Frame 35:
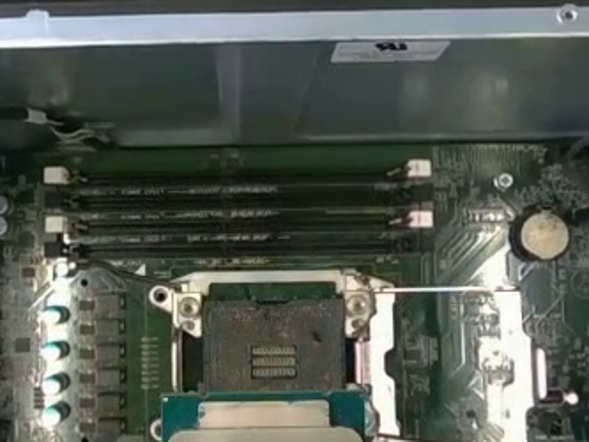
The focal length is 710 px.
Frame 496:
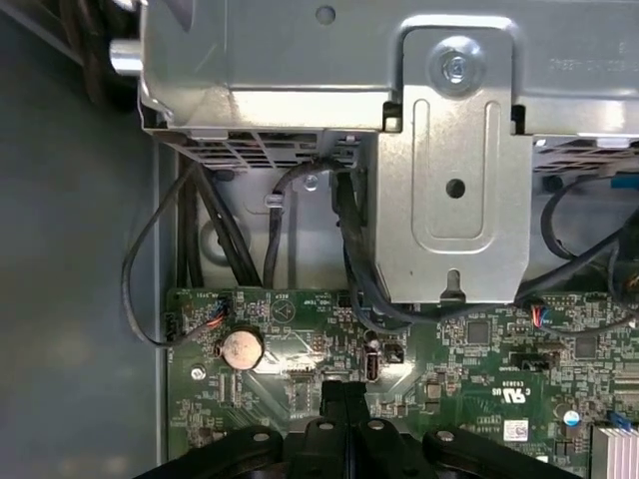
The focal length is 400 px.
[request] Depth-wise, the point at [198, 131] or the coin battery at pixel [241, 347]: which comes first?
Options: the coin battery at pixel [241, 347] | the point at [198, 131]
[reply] the point at [198, 131]
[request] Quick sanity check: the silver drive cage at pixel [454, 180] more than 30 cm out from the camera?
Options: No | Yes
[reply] No
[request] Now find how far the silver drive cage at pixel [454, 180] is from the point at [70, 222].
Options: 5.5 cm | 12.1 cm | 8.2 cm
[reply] 12.1 cm
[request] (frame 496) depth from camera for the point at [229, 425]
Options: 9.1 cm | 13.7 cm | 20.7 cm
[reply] 20.7 cm
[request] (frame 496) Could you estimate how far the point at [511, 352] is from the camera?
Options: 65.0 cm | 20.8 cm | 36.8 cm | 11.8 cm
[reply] 20.8 cm
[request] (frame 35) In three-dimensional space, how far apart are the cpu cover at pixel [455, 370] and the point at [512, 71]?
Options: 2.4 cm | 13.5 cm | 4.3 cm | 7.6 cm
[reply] 13.5 cm
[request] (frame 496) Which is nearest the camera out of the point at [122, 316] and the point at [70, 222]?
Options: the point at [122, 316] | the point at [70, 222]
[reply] the point at [70, 222]
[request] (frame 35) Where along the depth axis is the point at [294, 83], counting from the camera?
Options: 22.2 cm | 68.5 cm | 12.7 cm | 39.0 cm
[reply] 22.2 cm
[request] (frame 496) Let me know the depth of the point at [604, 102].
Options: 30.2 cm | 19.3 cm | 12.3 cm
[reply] 12.3 cm
